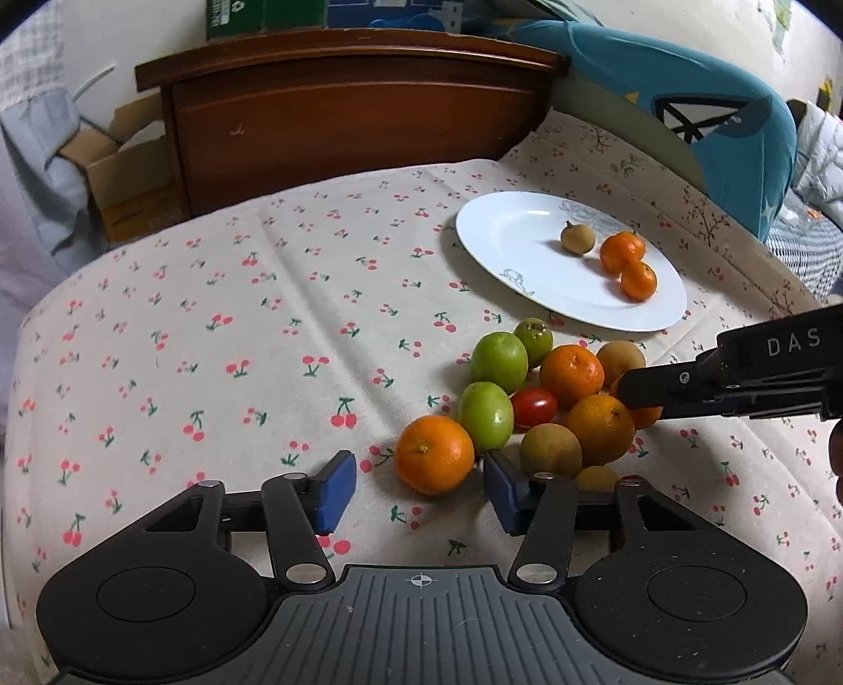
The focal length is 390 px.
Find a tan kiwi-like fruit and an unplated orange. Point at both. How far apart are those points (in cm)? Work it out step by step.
Tan kiwi-like fruit: pixel (578, 238), depth: about 29.6 cm
Unplated orange: pixel (434, 452), depth: about 14.8 cm
Offset across the image: about 18.5 cm
Depth offset = 29.6 - 14.8 = 14.8 cm
Distance = sqrt(offset across the image^2 + depth offset^2) = sqrt(18.5^2 + 14.8^2) = 23.7 cm
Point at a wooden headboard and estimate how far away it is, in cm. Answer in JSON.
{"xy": [270, 113], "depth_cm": 31.0}
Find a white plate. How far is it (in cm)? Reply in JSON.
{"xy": [510, 232], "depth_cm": 31.8}
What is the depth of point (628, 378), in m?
0.167
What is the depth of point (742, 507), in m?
0.155
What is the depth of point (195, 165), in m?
0.312
